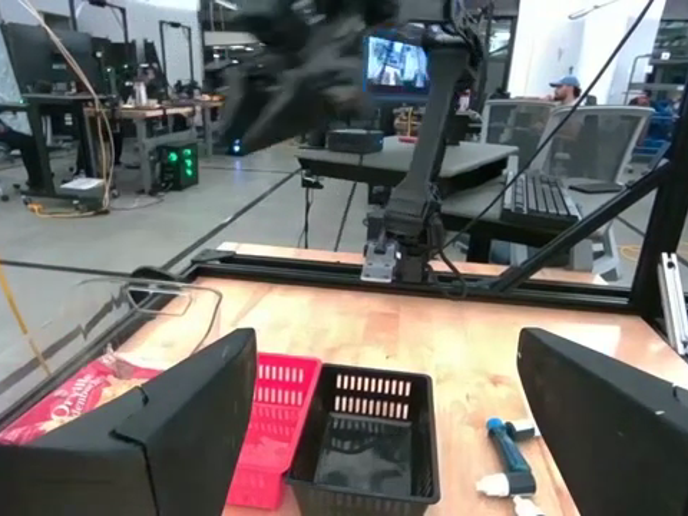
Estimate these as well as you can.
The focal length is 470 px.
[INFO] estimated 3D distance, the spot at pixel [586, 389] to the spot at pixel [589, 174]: 1691 mm
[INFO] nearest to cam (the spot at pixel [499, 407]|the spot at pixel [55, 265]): The spot at pixel [499, 407]
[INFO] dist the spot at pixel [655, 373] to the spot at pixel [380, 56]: 947 mm
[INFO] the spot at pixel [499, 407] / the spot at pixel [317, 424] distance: 202 mm
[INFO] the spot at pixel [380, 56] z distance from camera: 1185 mm
